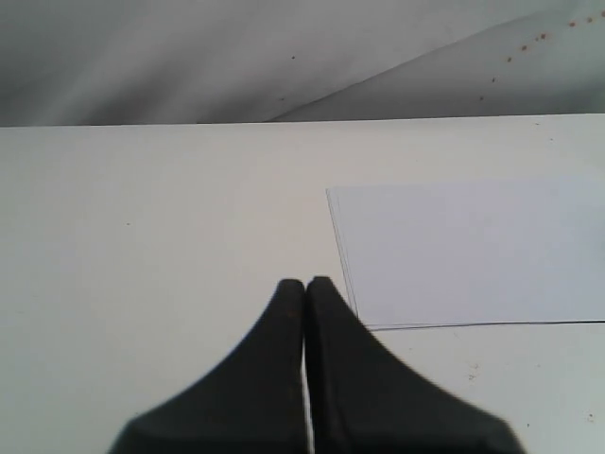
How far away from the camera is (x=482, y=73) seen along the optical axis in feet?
2.42

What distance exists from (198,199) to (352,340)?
1.399 ft

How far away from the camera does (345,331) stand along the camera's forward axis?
88mm

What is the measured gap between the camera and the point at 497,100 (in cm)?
76.9

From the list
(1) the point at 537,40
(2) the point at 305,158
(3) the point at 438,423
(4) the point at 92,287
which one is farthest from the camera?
(1) the point at 537,40

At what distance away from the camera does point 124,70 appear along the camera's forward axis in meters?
0.69

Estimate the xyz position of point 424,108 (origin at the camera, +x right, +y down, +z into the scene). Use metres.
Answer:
(0.203, -0.161, 0.767)

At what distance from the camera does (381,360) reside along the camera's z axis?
0.08m

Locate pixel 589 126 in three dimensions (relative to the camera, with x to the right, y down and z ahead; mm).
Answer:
(401, -112, 655)

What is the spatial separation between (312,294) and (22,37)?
720 mm

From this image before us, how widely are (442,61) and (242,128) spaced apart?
331 millimetres

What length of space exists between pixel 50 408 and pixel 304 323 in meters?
0.28

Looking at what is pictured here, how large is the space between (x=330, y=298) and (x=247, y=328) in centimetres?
26.2

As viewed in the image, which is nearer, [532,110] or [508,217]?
[508,217]

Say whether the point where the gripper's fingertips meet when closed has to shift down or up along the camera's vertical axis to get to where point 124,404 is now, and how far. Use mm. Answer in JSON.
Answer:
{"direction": "down", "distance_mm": 94}

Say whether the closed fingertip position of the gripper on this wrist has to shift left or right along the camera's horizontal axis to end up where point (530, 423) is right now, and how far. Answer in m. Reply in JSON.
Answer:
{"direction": "right", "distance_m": 0.142}

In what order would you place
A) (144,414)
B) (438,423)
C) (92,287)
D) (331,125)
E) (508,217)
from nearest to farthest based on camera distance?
(438,423) < (144,414) < (92,287) < (508,217) < (331,125)

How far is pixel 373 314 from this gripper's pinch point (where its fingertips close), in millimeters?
257

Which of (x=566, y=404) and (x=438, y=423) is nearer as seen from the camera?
(x=438, y=423)

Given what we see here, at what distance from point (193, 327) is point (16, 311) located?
138 mm

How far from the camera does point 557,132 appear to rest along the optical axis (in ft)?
2.09

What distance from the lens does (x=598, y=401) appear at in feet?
1.01

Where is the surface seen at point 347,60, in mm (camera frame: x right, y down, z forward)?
(70, -223, 712)

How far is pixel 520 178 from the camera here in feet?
1.76

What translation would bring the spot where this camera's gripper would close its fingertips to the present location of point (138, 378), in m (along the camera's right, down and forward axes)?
(-0.111, 0.084, 0.196)

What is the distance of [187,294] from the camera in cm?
37.9

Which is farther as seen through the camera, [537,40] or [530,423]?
[537,40]
